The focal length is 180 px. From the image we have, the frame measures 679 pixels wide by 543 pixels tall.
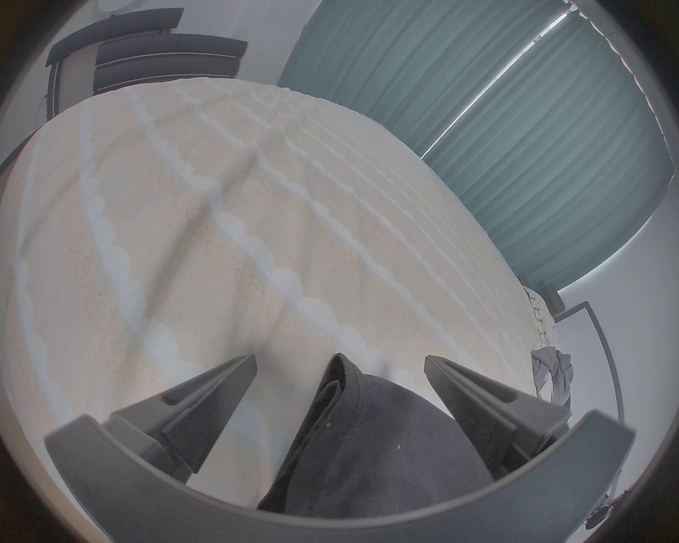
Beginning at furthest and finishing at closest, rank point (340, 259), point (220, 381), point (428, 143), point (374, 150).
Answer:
point (428, 143), point (374, 150), point (340, 259), point (220, 381)

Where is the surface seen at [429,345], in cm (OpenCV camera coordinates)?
(8.8, 7.2, 16.0)

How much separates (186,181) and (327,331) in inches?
6.17

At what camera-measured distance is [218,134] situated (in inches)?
6.18

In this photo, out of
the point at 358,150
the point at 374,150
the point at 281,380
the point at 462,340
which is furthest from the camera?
the point at 374,150

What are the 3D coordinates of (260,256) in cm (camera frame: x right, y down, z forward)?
(-5.2, -1.0, 11.7)

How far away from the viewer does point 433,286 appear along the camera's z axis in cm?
21.4

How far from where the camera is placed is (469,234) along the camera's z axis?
1.703ft

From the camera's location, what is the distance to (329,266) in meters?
0.144

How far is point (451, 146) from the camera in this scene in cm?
104.6

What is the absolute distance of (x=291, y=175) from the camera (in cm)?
17.8

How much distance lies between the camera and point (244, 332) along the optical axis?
0.294 feet

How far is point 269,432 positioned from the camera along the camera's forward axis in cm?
7.0

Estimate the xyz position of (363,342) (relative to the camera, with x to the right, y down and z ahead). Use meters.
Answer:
(0.018, 0.051, 0.126)

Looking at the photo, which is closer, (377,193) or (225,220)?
(225,220)

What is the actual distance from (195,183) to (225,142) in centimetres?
8.5

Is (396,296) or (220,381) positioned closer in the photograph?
(220,381)

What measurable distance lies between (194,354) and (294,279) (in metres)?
0.074

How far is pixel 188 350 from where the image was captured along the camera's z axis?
0.229 ft

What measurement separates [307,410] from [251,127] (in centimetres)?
31.0

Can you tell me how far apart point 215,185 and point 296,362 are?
14.1 centimetres

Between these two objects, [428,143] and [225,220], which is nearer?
[225,220]

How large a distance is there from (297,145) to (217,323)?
0.800ft
